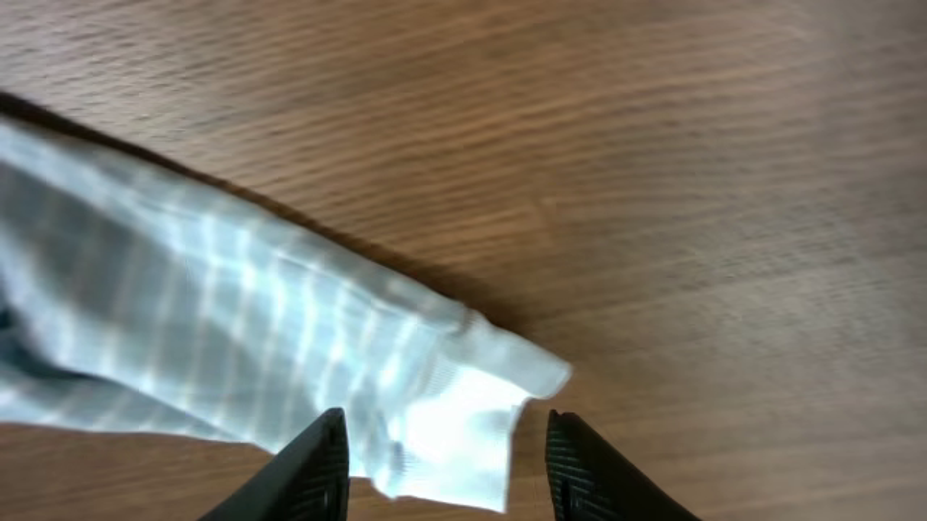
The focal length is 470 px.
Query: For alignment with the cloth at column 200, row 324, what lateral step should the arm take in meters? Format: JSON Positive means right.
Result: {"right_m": -0.075}
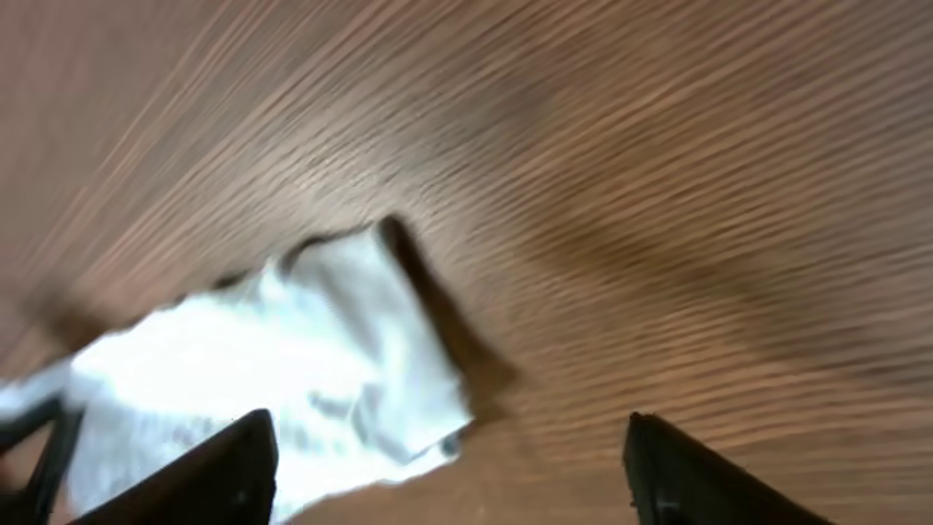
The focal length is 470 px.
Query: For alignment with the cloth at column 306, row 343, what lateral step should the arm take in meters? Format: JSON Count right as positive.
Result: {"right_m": -0.056}
